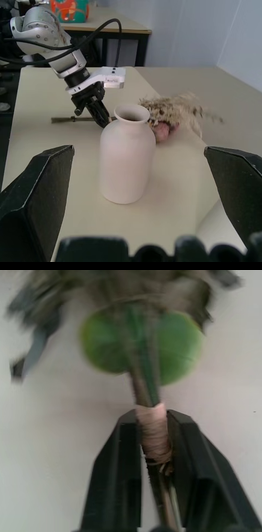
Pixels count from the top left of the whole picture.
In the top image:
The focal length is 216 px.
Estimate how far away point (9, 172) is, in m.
0.359
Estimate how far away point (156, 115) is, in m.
0.439
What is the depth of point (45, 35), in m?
0.340
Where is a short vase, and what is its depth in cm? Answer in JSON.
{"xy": [124, 155], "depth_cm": 27.5}
